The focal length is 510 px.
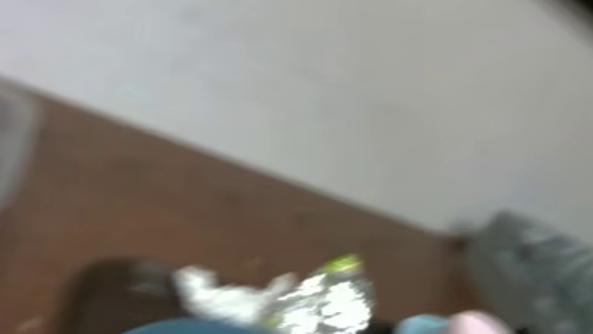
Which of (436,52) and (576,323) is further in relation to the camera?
(436,52)

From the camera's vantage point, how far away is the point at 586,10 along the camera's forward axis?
670mm

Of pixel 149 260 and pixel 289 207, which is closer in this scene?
pixel 149 260

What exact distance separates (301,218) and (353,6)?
10.04 inches

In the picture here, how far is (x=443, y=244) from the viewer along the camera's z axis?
76.2 centimetres

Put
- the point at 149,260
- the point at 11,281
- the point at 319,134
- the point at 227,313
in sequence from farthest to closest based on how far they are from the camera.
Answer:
the point at 319,134 → the point at 149,260 → the point at 227,313 → the point at 11,281

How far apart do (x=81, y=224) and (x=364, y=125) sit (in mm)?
388

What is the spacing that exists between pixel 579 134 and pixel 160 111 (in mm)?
621

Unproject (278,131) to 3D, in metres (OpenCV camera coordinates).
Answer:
(-0.021, -0.044, 0.654)

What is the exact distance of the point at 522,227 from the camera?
0.726 meters

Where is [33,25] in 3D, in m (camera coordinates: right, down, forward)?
(-0.266, -0.142, 0.542)

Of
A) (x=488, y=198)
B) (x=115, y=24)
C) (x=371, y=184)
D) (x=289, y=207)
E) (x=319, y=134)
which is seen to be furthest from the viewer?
(x=488, y=198)

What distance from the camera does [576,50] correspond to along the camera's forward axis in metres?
0.695

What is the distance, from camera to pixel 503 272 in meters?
0.646

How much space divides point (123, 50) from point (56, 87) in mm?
84

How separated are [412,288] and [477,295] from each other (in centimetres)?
12.8

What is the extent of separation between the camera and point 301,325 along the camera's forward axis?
35.3 centimetres

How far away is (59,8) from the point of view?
540mm

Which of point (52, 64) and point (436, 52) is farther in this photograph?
point (436, 52)

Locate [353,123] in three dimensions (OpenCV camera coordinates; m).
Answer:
(0.076, -0.056, 0.671)

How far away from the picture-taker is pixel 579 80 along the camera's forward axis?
71.8 centimetres

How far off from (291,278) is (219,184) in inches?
6.22

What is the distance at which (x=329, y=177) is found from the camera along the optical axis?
2.306 ft
